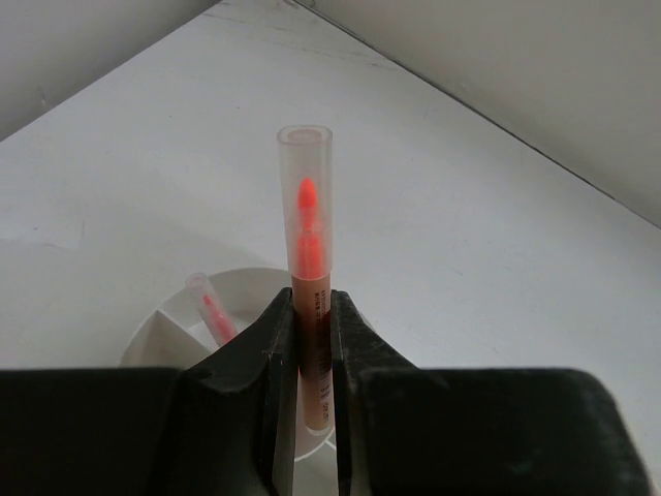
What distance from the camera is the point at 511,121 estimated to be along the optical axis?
22.44 inches

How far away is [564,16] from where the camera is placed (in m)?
0.458

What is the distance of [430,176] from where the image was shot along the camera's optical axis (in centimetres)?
45.9

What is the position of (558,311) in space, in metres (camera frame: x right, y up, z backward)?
(0.237, -0.061, -0.423)

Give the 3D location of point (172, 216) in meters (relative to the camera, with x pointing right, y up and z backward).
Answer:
(-0.132, 0.031, -0.331)

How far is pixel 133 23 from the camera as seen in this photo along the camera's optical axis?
1.362 ft

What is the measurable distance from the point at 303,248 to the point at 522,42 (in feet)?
1.736

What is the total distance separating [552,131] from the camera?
0.557 meters

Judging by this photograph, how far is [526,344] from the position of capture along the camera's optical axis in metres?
0.388

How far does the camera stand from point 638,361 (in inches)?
16.79

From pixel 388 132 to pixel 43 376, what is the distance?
18.61 inches

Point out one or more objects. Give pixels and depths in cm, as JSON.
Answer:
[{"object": "round white tub", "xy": [248, 284], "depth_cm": 22.8}, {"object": "orange-pink pen", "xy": [306, 207], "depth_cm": 9.5}]

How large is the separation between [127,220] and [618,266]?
546 mm

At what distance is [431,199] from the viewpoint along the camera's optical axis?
44.1cm

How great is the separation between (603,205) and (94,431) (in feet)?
2.140

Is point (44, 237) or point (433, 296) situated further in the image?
point (433, 296)

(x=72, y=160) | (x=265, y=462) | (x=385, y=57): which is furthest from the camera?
(x=385, y=57)

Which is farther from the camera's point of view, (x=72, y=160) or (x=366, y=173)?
(x=366, y=173)
